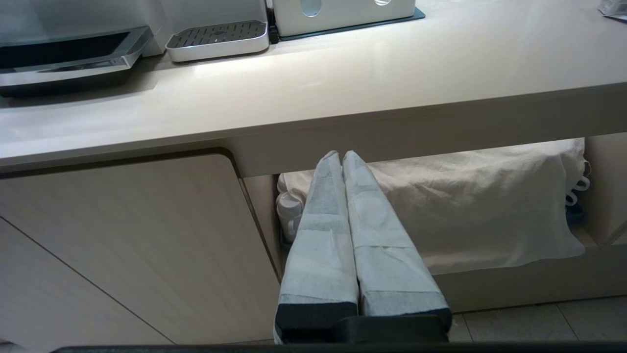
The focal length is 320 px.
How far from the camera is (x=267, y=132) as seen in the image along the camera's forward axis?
1.448 feet

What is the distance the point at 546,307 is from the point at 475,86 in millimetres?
1006

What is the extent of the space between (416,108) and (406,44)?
0.189 metres

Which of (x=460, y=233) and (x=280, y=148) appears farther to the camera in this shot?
(x=460, y=233)

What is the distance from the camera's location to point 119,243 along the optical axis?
60.1 centimetres

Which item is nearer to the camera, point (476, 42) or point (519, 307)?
point (476, 42)

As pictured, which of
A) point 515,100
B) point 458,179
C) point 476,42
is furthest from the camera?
point 458,179

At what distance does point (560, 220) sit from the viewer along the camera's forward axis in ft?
2.472

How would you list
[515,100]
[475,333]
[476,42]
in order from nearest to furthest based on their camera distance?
[515,100] → [476,42] → [475,333]

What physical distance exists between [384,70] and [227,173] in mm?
293

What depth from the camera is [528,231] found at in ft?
2.522

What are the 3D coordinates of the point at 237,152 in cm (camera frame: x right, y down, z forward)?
(-11.3, -4.1, 46.9)

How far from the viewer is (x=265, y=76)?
52.4 centimetres

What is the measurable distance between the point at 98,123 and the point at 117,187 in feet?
0.329

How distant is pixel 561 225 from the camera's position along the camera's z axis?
757 millimetres

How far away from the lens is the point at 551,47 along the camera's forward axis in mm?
502

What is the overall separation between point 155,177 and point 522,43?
626 mm

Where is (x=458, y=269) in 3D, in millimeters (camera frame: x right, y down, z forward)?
(362, 223, 789)

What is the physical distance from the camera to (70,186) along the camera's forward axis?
1.588ft

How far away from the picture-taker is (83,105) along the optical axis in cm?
51.9

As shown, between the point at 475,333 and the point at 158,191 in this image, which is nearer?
the point at 158,191

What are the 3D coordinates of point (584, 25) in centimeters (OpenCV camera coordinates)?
(46.6, -26.6, 54.4)

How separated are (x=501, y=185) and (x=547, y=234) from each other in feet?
0.591
